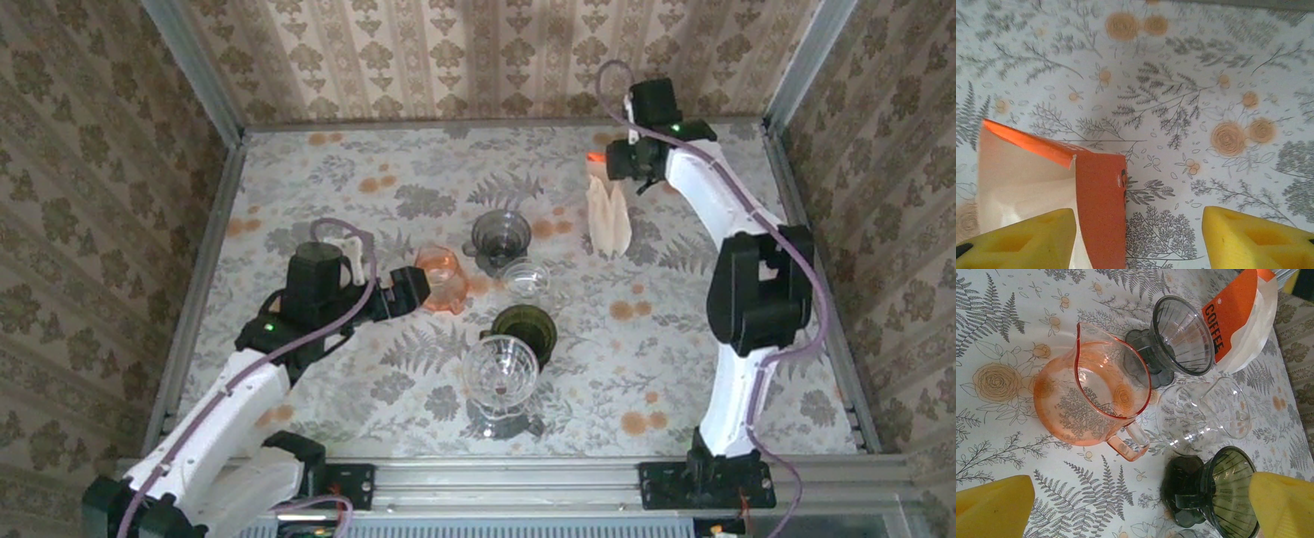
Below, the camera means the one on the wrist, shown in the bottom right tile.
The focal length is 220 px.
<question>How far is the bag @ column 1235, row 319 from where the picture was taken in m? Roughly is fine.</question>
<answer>0.38 metres.</answer>
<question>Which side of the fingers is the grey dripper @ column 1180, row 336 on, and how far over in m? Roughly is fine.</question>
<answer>Right: 0.06 metres.</answer>
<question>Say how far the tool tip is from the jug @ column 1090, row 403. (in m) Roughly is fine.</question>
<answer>0.09 metres.</answer>
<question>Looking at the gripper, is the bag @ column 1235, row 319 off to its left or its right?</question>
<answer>Right.</answer>
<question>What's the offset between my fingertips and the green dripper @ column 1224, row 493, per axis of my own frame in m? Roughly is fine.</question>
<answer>Right: 0.12 metres, down: 0.17 metres, forward: 0.14 metres.</answer>
